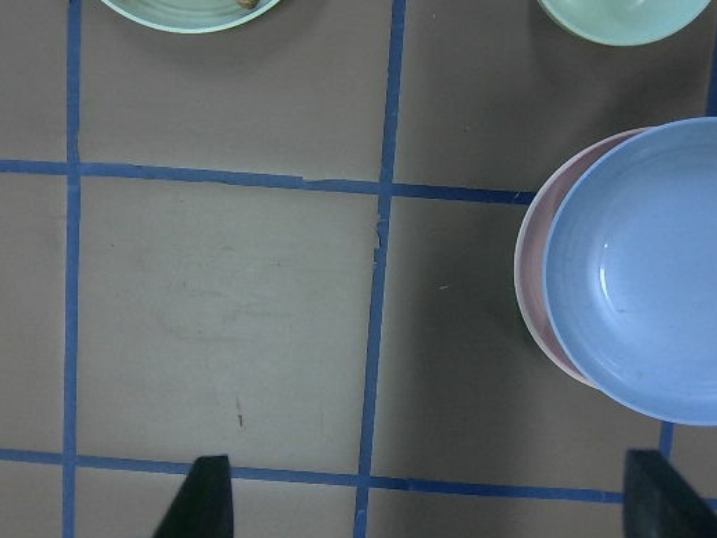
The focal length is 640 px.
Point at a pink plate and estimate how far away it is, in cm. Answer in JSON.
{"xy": [541, 213], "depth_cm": 46.8}
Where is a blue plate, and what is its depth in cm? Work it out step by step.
Location: (680, 257)
Edges: (678, 121), (678, 421)
Size in pixels = 421 - 121 = 300 px
True size ≈ 19.0 cm
Depth = focal length · true size / size in pixels = 640 · 19.0 / 300 = 40.5 cm
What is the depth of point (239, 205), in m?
0.50
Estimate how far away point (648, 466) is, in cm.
13.5
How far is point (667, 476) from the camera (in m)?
0.13
